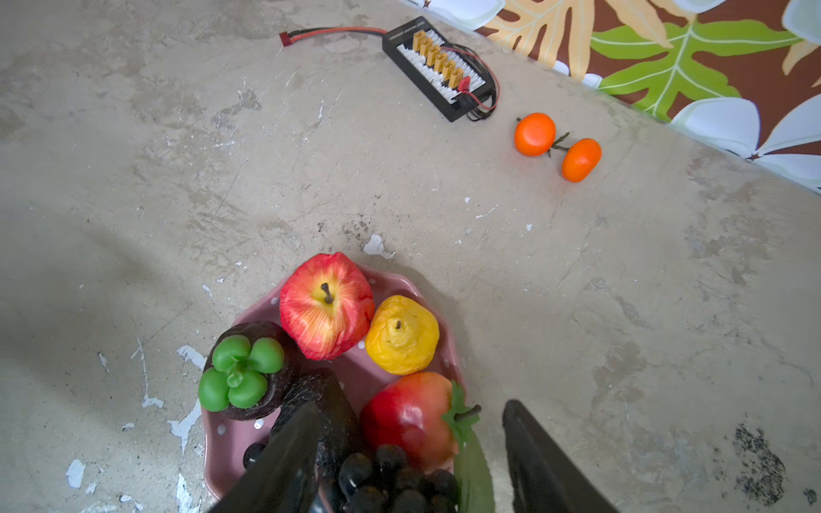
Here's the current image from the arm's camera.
- Which way in the image, up or down, should the robot move the bowl near (229, 435) to put it at the apple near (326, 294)?
- Up.
- Which horizontal side of the apple does the robot's hand occupy in the photo?
- Right.
- Hey, can you tell whether the bowl near (229, 435) is left or right of the gripper in this picture?
- Left.
